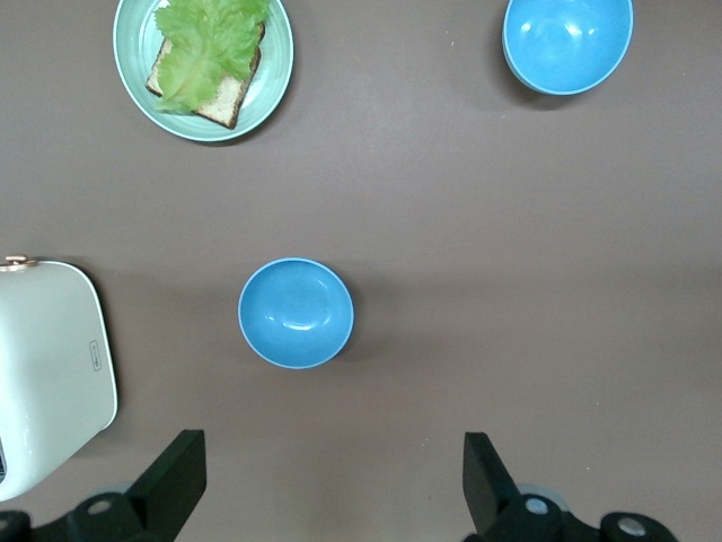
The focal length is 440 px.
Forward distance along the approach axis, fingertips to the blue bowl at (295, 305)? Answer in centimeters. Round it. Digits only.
40
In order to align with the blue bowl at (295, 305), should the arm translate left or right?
left
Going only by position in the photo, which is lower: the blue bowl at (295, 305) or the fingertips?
the fingertips
